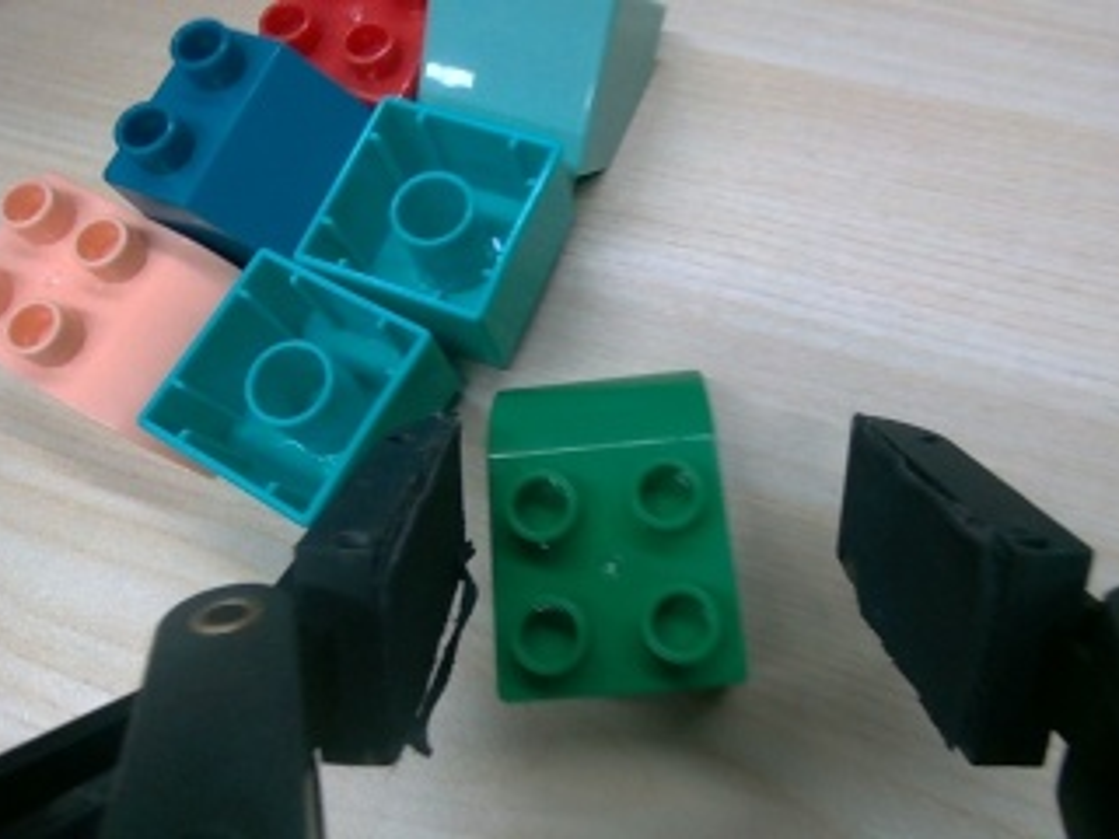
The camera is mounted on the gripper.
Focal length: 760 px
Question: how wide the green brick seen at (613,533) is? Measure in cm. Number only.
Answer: 3.2

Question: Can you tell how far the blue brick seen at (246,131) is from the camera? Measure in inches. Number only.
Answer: 4.6

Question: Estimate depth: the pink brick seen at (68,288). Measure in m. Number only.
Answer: 0.120

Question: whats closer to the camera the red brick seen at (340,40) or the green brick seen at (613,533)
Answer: green brick

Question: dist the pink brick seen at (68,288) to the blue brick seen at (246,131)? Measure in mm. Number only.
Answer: 39

